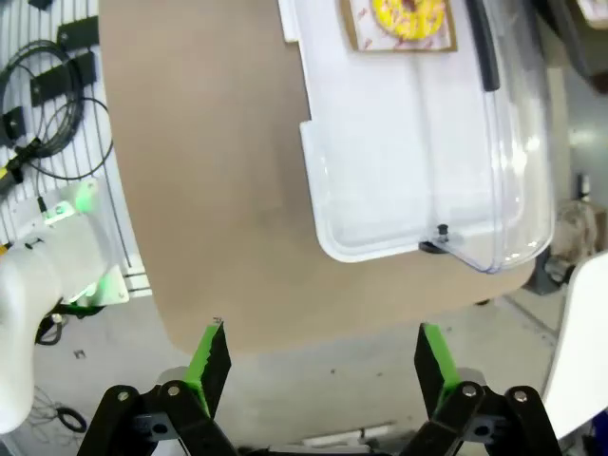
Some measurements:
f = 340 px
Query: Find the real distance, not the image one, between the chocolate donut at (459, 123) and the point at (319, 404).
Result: I can't see the chocolate donut here.
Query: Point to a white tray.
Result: (380, 190)
